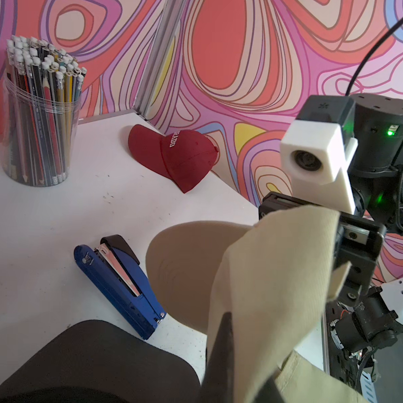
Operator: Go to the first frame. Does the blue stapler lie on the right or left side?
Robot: left
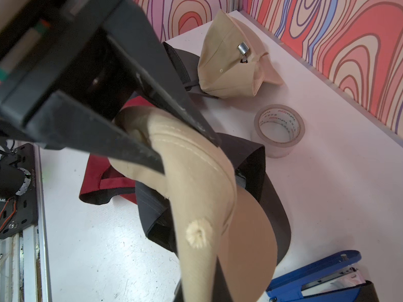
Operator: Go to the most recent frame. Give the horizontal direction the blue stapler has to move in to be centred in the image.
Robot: left
